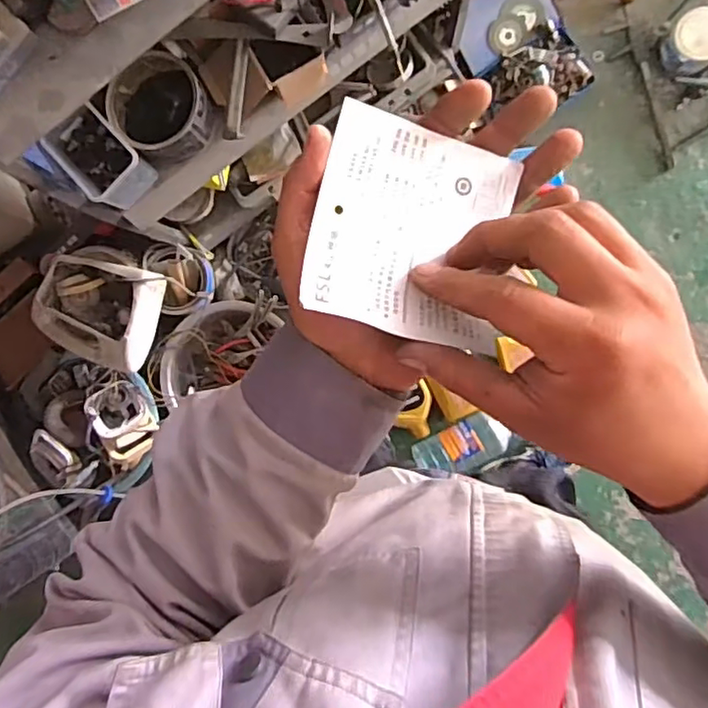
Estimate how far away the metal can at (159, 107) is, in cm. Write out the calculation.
Opposite edges: (127, 67), (197, 152)
True size ≈ 18.3 cm
Apparent size = √((197 − 127)² + (152 − 67)²) = 110 px
Focal length ≈ 600 px
Distance from the camera = focal length × true size / apparent size = 600 × 18.3 / 110 = 99.8 cm
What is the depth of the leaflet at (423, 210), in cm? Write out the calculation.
Opposite edges: (441, 134), (390, 335)
True size ≈ 10.4 cm
Apparent size = √((441 − 390)² + (335 − 134)²) = 207 px
Distance from the camera = focal length × true size / apparent size = 600 × 10.4 / 207 = 30.1 cm
